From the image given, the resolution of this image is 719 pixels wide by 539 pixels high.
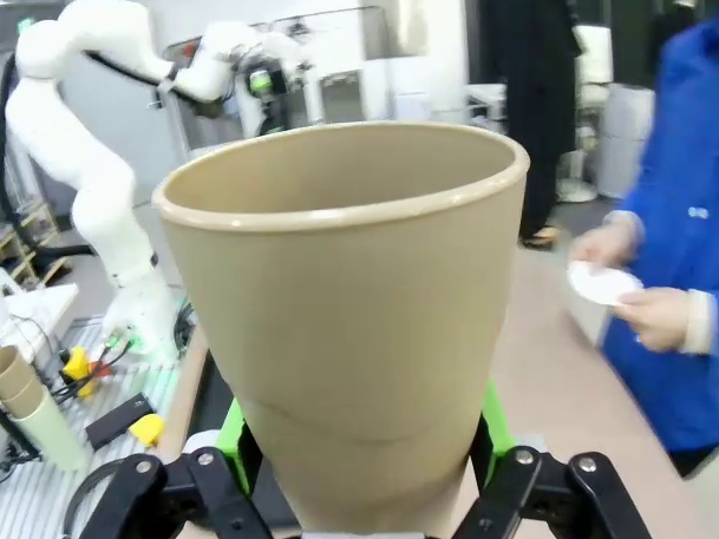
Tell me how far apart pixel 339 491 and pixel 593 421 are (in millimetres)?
441

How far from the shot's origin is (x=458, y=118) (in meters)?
4.147

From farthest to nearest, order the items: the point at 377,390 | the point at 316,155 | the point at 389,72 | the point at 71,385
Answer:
1. the point at 389,72
2. the point at 71,385
3. the point at 316,155
4. the point at 377,390

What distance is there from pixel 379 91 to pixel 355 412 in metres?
4.203

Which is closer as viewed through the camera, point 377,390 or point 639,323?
point 377,390

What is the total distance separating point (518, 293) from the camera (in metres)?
0.650

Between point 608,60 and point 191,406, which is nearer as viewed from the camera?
point 191,406

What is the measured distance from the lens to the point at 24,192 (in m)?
2.904

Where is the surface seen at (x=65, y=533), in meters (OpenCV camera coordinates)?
(-0.478, 0.424, 0.479)

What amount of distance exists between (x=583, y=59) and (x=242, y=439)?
10.720 feet

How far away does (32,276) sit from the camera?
2.454 metres

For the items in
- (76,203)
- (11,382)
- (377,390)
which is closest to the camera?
(377,390)

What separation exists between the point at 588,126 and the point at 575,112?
1194 millimetres

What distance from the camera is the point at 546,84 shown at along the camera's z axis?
183.6 cm

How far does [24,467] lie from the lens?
590 mm

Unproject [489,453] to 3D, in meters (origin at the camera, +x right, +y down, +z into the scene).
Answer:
(0.034, 0.048, 0.102)

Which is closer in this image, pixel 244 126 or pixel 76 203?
pixel 76 203

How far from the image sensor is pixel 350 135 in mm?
122

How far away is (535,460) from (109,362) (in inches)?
36.25

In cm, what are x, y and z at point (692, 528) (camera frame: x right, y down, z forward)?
(33.4, 25.8, 27.5)

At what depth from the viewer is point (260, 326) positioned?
68mm

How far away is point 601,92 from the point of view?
2.788 metres

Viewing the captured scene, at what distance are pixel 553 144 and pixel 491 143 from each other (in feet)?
7.295
